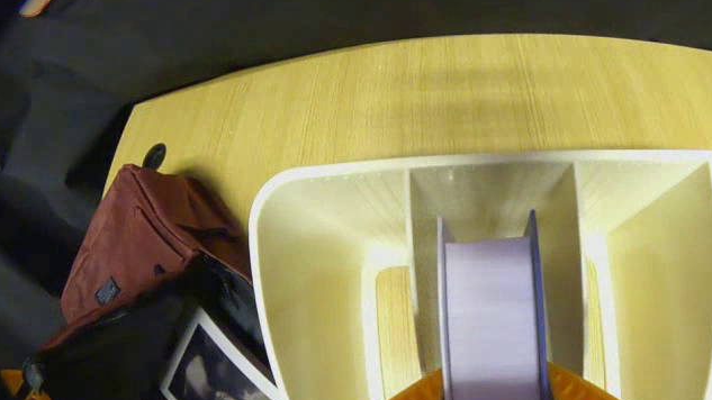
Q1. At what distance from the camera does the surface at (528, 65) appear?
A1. About 0.348 meters

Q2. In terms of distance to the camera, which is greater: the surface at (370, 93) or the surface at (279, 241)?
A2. The surface at (370, 93)

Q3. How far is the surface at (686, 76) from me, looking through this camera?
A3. About 0.289 meters

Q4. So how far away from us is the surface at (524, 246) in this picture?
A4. About 0.138 meters

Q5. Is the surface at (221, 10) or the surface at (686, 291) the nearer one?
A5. The surface at (686, 291)

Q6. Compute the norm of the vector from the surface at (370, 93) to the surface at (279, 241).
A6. About 0.252 meters

